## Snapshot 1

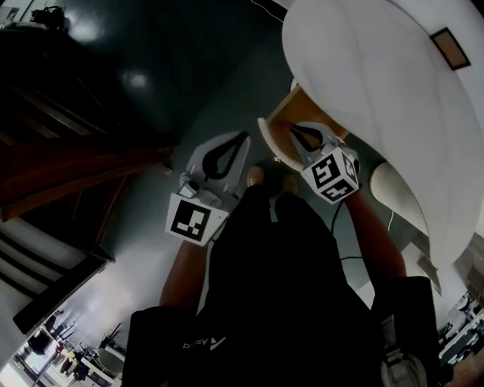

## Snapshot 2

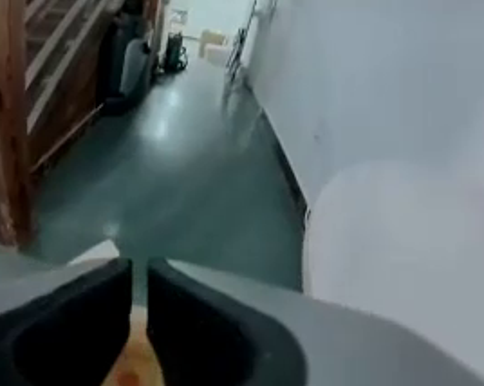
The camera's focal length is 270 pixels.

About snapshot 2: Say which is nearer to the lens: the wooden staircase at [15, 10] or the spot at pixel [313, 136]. The wooden staircase at [15, 10] is closer.
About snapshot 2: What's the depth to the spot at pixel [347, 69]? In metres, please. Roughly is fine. Around 1.5 m.
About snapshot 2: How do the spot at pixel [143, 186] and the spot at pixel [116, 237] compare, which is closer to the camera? That would be the spot at pixel [116, 237].
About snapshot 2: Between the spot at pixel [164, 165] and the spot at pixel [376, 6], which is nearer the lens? Pretty sure it's the spot at pixel [376, 6].
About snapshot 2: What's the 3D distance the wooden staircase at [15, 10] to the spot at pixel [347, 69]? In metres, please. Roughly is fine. approx 1.6 m
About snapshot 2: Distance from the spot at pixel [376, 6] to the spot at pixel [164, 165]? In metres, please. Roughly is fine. ~1.5 m
